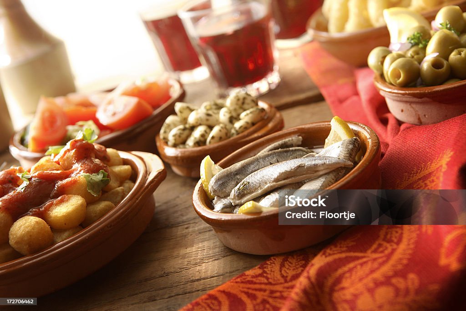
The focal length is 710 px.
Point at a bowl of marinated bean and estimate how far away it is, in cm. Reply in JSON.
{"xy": [214, 130], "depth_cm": 60.6}
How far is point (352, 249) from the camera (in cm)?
47.1
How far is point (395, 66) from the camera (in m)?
0.547
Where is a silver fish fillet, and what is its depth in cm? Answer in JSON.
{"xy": [283, 176], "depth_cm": 49.2}
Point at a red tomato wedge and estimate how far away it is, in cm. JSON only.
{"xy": [123, 112], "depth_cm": 68.6}
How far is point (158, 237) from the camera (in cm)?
56.3
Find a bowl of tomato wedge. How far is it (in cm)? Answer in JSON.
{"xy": [103, 115], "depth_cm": 70.4}
